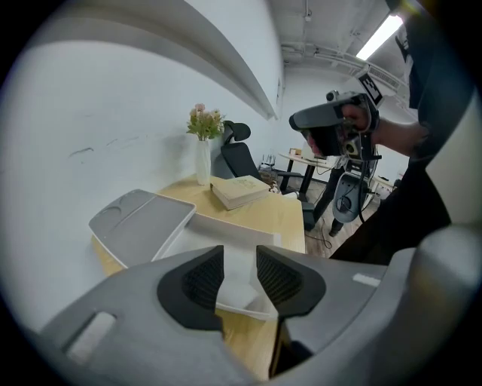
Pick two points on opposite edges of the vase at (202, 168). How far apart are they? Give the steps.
True span: about 21.7 cm
Endpoints: (202, 140), (202, 185)
Apparent span = 185 - 140 = 45 px
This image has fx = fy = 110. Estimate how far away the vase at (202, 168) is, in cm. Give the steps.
Distance from the camera = focal length * true span / apparent span = 110 * 21.7 / 45 = 53.0 cm
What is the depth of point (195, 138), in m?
0.624
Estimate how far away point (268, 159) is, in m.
3.141
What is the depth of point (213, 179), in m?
0.637
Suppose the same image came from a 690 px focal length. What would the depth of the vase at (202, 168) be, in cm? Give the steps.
Distance from the camera = focal length * true span / apparent span = 690 * 21.7 / 45 = 332.7 cm
